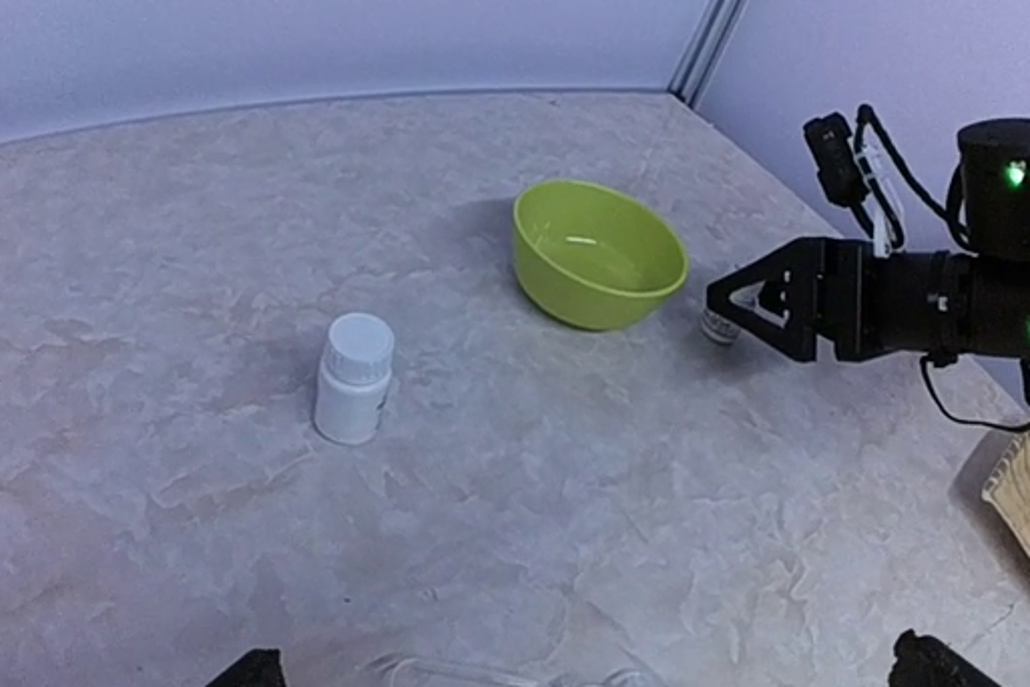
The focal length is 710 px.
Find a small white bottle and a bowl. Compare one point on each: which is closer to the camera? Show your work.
Small white bottle: at (354, 374), depth ≈ 28.7 cm
Bowl: at (601, 260), depth ≈ 47.5 cm
Depths: 28.7 < 47.5
Closer: small white bottle
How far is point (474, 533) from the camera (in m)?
0.309
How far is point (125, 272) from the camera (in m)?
0.339
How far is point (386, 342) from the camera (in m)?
0.295
